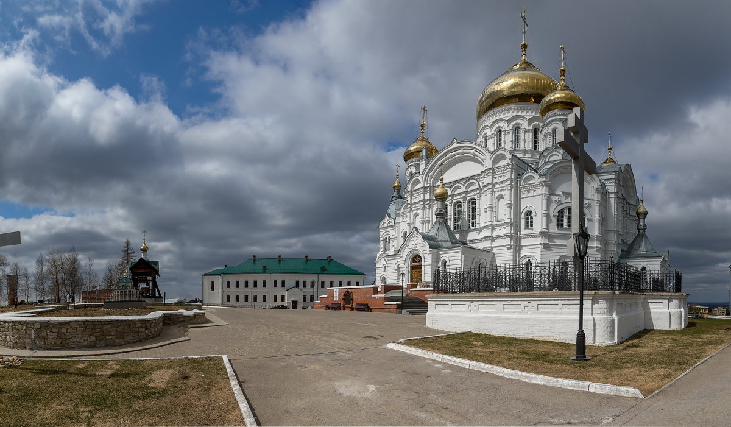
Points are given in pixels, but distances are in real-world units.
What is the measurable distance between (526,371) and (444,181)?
100 ft

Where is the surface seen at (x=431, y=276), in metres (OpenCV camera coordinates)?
(4.41, 4.23, 31.00)

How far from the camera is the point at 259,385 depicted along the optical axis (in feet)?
27.1

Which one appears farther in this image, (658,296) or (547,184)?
(547,184)

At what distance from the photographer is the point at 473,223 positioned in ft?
120

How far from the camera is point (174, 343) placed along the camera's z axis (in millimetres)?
12734

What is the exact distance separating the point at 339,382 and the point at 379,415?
6.30ft

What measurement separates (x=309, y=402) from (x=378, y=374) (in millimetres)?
2223

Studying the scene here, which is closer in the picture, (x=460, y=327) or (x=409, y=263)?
(x=460, y=327)

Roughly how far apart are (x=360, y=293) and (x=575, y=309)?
19651 millimetres

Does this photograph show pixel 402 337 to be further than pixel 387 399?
Yes

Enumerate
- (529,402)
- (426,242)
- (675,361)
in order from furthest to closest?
(426,242) → (675,361) → (529,402)

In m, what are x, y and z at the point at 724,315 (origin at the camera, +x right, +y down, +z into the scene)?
(27.30, 7.73, 35.31)

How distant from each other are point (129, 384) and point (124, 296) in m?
21.5

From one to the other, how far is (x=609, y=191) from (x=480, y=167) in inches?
374

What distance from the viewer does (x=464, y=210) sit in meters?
37.1

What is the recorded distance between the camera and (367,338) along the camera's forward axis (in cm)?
1380

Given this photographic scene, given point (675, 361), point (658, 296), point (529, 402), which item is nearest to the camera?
point (529, 402)

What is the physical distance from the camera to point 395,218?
45.9 metres

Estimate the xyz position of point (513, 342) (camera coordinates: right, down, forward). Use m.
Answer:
(4.05, 3.53, 12.69)

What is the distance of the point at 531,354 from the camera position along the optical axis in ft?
35.1

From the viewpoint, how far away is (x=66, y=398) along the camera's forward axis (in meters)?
6.96

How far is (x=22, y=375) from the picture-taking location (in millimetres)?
8195
